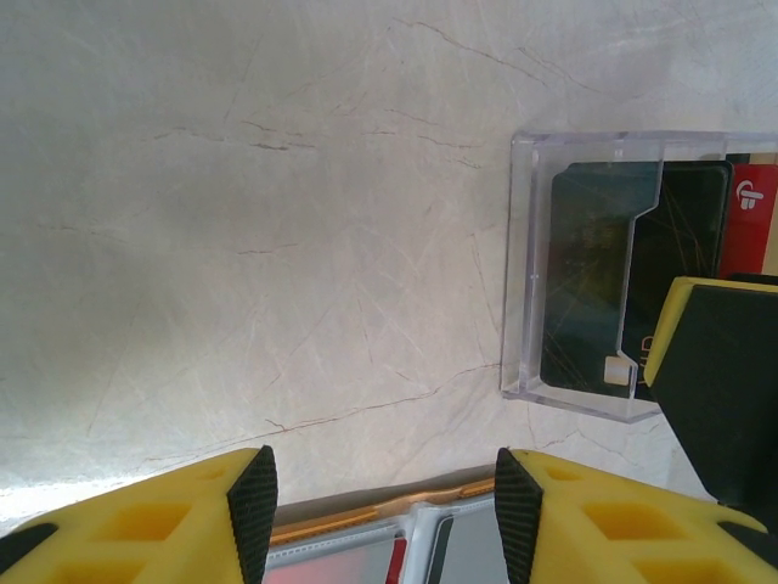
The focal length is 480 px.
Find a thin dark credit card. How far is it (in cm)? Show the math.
Location: (598, 197)
Edge pixels: (576, 389), (608, 163)
Span in pixels = √((608 - 576)² + (389 - 163)²) = 228 px
Actual span ≈ 8.5 cm
Distance = focal length · actual span / span in pixels = 480 · 8.5 / 228 = 17.9 cm
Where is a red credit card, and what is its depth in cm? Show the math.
Location: (755, 185)
Edge pixels: (741, 272), (758, 165)
Span in pixels = √((758 - 741)² + (272 - 165)²) = 108 px
Actual span ≈ 3.7 cm
Distance = focal length · actual span / span in pixels = 480 · 3.7 / 108 = 16.4 cm
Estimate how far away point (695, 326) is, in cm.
12.8
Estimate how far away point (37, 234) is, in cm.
9.7
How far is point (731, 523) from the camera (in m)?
0.062
